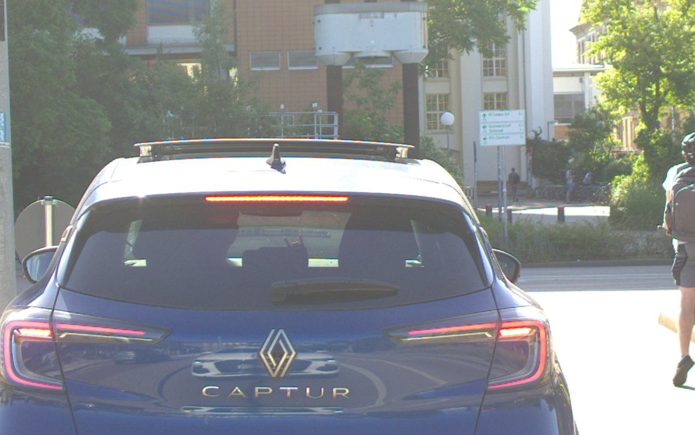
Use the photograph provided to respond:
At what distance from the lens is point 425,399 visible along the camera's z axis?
4.90 metres

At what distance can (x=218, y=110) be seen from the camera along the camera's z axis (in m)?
41.1

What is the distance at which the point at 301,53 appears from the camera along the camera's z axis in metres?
79.5

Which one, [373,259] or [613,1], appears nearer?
[373,259]

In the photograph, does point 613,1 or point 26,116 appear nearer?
point 26,116

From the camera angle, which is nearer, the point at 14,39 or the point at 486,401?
the point at 486,401

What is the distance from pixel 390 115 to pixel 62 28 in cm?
1707

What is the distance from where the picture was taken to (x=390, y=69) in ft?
219

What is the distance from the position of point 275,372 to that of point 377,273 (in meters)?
0.39

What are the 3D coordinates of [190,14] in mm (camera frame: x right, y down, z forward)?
(-6765, -8663, 79424)

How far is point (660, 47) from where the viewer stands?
7585 cm

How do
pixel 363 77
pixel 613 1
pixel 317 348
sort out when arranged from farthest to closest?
pixel 613 1 → pixel 363 77 → pixel 317 348

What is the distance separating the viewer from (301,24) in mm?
79392

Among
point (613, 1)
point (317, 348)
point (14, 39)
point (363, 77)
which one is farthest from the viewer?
point (613, 1)

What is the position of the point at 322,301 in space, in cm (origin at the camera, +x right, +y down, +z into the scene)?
(-7, 22, 497)

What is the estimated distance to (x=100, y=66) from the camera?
63240 mm

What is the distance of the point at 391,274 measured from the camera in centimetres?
495

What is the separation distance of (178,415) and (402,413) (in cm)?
60

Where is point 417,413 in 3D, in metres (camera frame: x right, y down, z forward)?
(0.19, 0.52, 4.92)

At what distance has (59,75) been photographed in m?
52.5

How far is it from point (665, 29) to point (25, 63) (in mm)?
32422

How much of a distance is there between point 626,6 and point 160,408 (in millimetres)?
75397

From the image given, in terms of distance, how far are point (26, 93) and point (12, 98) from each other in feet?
3.22
